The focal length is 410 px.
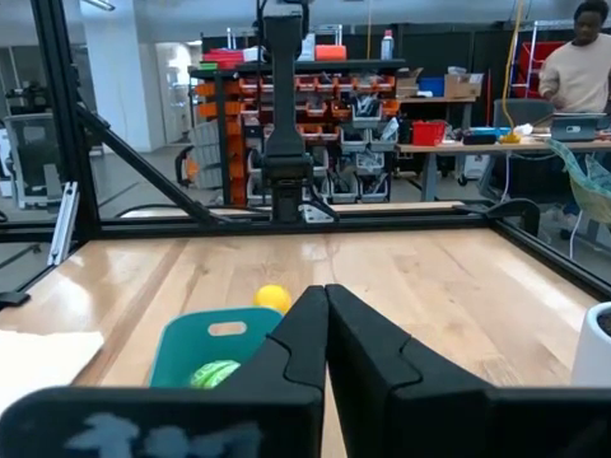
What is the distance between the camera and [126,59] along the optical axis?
4420 millimetres

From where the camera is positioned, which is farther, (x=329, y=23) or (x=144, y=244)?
(x=329, y=23)

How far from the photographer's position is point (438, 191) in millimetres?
3435

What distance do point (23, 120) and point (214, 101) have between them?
1.363m

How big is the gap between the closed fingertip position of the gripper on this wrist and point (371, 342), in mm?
39

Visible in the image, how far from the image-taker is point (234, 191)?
255.1 centimetres

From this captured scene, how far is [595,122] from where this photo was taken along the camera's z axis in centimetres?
220.7

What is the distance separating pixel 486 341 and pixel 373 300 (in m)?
0.130

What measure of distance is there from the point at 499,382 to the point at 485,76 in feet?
12.557

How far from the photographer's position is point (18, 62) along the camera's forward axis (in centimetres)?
374.4

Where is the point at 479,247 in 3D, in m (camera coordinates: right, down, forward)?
(0.269, 0.029, 0.656)

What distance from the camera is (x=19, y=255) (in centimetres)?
252.1

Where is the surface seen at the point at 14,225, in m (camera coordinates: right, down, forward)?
(-0.535, -0.006, 0.722)

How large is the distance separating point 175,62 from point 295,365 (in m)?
5.112

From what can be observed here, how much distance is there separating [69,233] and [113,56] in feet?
14.963

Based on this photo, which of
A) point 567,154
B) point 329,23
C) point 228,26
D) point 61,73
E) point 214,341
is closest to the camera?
point 567,154

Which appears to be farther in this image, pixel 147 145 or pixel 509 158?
pixel 147 145

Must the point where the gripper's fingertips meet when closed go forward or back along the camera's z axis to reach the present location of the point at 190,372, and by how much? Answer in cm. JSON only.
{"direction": "forward", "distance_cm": 24.1}

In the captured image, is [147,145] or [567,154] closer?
[567,154]

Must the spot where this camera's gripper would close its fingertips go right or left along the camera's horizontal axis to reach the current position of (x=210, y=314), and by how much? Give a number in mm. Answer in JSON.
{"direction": "left", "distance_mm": 90}

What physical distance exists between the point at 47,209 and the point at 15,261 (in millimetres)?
393

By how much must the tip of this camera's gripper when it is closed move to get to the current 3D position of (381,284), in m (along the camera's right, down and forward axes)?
(0.092, 0.053, 0.429)

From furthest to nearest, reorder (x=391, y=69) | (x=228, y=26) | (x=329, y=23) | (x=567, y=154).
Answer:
(x=228, y=26) → (x=329, y=23) → (x=391, y=69) → (x=567, y=154)

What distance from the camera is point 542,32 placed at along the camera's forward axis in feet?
12.146

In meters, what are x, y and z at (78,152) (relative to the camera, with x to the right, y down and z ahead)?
(-0.374, -0.127, 0.655)

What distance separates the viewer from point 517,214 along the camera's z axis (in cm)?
73.4

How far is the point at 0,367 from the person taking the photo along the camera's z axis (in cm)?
35.9
